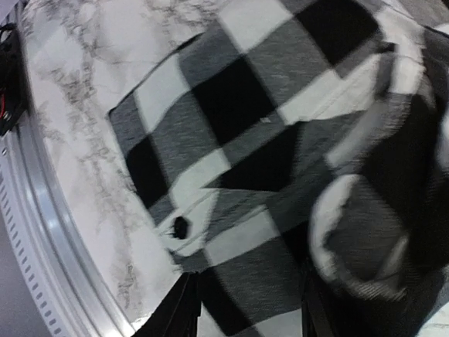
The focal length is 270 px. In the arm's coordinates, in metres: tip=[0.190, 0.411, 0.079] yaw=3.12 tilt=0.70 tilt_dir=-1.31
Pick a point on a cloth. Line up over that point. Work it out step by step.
Cloth: pixel (330, 103)
Going straight down, the gripper lands at: (257, 268)
Error right in the image ~ 0.039 m
Error up in the image ~ 0.081 m
Image right, in the arm's axes = (cos(yaw), sin(yaw)) = (cos(3.12), sin(3.12)) = (-1.000, 0.022)
Image up, in the arm's axes = (-sin(yaw), cos(yaw)) = (-0.022, -1.000)
Move = error right * image right + error up * image up = 0.039 * (-1.000, 0.022) + 0.081 * (-0.022, -1.000) = (-0.041, -0.080) m
Target = tip + move = (0.190, 0.411) + (-0.041, -0.080) = (0.149, 0.331) m
Length of the move = sqrt((-0.041)**2 + (-0.080)**2) = 0.090 m
Lined up to begin with (within 0.02 m)? 0.090 >= 0.02, so no
